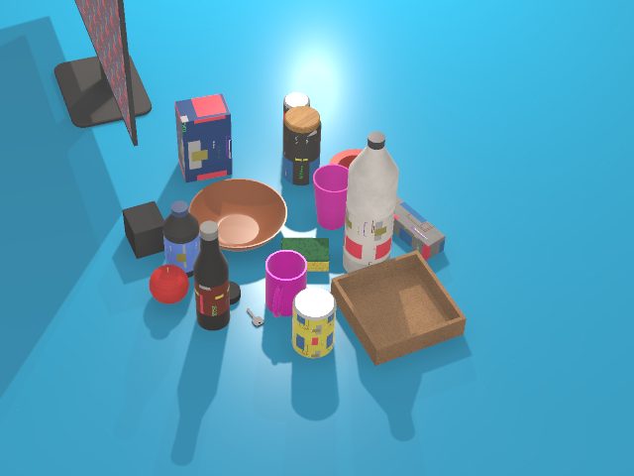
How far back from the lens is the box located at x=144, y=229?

2.23 metres.

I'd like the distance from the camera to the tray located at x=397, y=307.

2.20 metres.

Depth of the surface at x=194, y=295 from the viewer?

2.21 metres.

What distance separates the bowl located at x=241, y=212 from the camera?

2.35 metres.

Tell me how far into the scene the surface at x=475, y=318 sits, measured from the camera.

2.19 metres.

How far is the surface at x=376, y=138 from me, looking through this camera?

2.05 metres.

